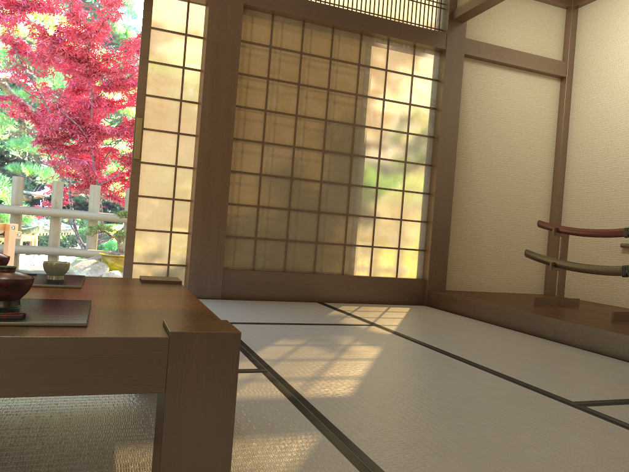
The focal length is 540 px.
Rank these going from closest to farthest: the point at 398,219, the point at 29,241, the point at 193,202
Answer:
the point at 193,202
the point at 398,219
the point at 29,241

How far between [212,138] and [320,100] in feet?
3.17

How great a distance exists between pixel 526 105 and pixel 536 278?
1644 millimetres

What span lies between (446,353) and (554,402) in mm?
762

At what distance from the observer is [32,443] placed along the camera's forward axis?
1282mm

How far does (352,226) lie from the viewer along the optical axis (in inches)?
179

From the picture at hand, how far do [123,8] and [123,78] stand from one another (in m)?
3.88

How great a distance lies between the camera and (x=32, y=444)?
50.2 inches

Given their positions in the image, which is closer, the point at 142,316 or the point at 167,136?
the point at 142,316

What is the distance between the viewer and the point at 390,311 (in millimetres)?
4143

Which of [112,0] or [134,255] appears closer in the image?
[134,255]

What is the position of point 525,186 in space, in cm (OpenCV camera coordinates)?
(200, -47, 516)

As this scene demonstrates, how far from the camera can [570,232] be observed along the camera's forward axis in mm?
4075

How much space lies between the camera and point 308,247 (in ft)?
14.5

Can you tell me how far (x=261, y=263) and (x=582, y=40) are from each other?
3701mm

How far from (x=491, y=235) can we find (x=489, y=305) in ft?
4.01

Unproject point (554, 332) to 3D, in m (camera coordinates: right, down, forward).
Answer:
(1.50, 0.60, 3.39)

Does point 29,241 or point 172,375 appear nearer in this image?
point 172,375

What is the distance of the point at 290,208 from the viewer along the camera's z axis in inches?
171

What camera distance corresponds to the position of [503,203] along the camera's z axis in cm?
507

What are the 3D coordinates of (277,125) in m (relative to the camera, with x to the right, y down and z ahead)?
(-0.29, -0.87, 4.29)

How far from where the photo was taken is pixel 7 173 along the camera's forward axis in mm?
9021

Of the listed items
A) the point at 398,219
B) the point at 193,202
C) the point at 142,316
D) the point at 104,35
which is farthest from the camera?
the point at 104,35
